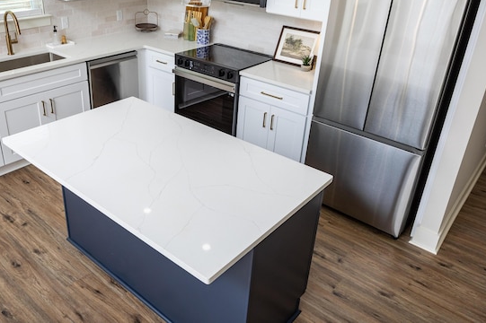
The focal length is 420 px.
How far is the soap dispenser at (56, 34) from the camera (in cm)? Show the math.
Edge pixels: (55, 25), (57, 44)
Physical size ≈ 19.0 cm
Apparent size = √((57 - 55)² + (44 - 25)²) = 19 px
Depth = focal length · physical size / apparent size = 420 · 19.0 / 19 = 420.0 cm
